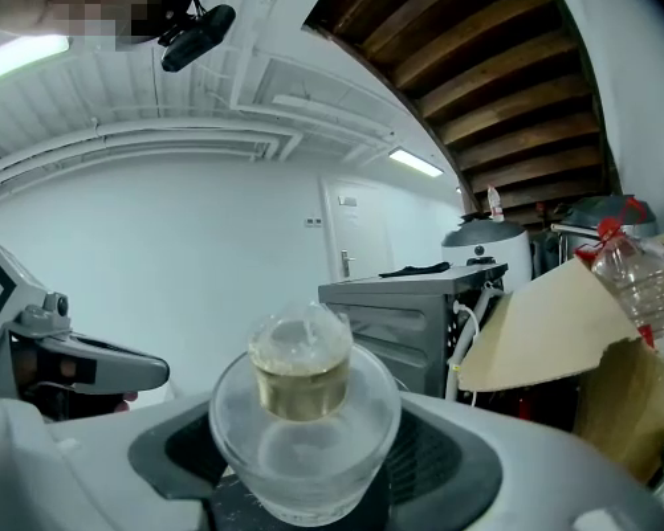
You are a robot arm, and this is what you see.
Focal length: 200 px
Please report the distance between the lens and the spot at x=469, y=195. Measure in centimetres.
Approximately 172.3 centimetres
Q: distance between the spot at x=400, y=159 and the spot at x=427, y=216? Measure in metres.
Approximately 1.587 metres
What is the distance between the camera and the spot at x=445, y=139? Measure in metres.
Approximately 1.389 metres
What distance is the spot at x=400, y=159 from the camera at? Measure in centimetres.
Approximately 254.8 centimetres
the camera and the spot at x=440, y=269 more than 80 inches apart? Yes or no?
No
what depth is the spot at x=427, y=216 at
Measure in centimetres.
Approximately 375.7 centimetres
